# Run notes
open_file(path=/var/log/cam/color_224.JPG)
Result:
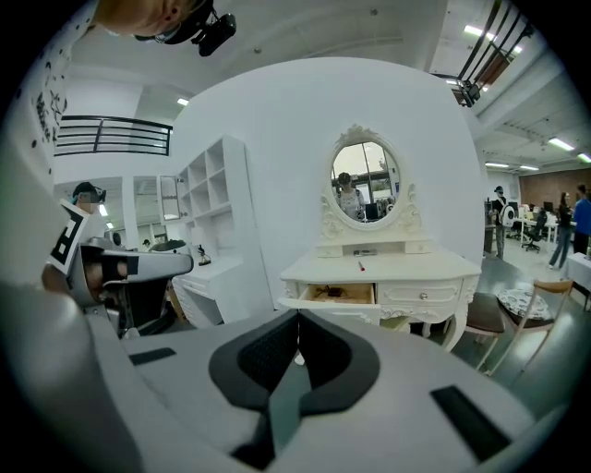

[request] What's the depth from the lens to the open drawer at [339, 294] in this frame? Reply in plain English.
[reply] Close to 69.5 cm.
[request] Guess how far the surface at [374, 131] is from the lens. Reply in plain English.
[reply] Looks like 71.2 cm.
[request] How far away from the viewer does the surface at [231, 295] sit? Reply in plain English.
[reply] 100.6 cm or so.
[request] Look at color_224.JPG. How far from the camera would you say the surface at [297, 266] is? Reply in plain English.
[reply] Roughly 84.1 cm from the viewpoint.
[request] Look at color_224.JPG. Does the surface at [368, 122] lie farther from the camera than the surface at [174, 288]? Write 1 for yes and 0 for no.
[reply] 0
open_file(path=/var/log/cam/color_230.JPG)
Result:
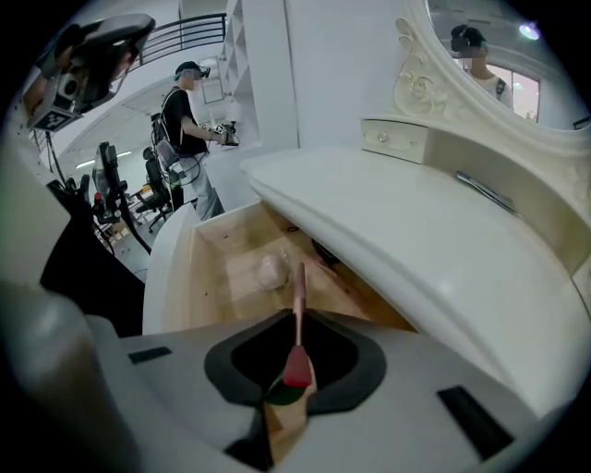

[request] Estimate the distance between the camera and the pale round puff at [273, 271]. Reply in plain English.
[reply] That's 19.5 cm.
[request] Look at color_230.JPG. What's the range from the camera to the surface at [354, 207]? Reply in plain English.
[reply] Roughly 10.3 cm from the viewpoint.
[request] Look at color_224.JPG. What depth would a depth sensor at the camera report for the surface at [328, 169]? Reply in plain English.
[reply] Roughly 89.6 cm.
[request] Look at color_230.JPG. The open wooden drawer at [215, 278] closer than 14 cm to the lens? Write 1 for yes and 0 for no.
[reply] 0
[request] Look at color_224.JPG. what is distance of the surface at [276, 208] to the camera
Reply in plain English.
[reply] Roughly 118.6 cm from the viewpoint.
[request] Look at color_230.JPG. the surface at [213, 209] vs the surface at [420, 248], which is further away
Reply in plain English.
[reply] The surface at [213, 209], by depth.
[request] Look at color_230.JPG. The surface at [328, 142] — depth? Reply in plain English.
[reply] Approximately 61.0 cm.
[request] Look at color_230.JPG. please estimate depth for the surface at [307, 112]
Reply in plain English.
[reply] Estimated at 62.2 cm.
